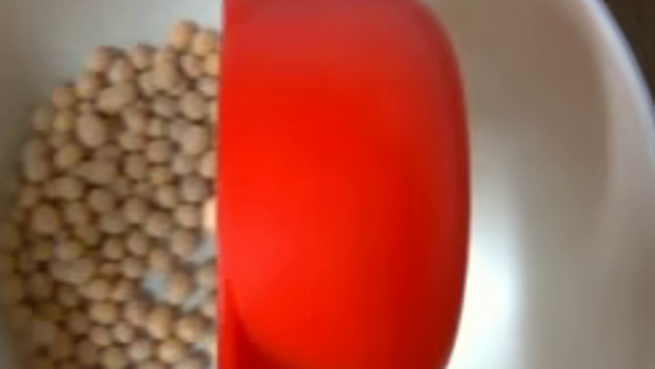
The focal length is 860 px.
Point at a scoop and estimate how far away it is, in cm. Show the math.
Position in the image: (343, 142)
Edge pixels: (218, 291), (462, 294)
Size in the image = sqrt((462 - 218)^2 + (294 - 291)^2) = 244 px
Real size ≈ 2.7 cm
Distance from the camera = focal length * real size / size in the image = 860 * 2.7 / 244 = 9.5 cm
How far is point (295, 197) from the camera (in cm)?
8.8
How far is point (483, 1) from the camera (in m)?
0.164
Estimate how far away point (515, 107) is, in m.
0.178
